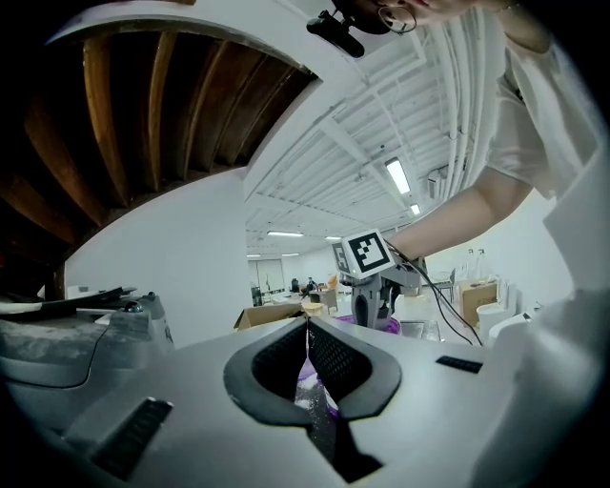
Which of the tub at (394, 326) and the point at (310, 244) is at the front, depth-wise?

The tub at (394, 326), I think.

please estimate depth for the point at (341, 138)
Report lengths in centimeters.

About 131.0 centimeters from the camera.

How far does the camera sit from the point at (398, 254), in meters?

Roughly 0.235 meters from the viewpoint.

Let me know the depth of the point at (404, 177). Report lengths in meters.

Depth: 1.836 meters.

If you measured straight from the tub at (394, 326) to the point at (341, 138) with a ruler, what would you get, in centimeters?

approx 171.3 centimeters

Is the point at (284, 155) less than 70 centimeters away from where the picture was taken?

No

